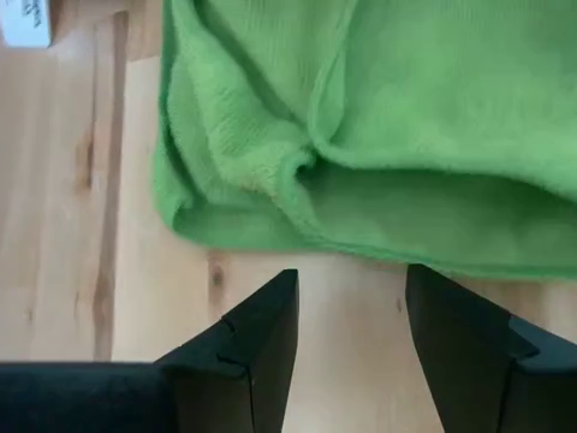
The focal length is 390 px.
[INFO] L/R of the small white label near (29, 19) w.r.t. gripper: Left.
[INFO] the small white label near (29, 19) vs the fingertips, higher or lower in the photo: Higher.
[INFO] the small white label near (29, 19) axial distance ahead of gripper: 138 mm.
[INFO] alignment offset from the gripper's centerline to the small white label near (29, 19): Left: 169 mm, up: 87 mm.
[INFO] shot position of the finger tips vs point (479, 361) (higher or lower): Higher.
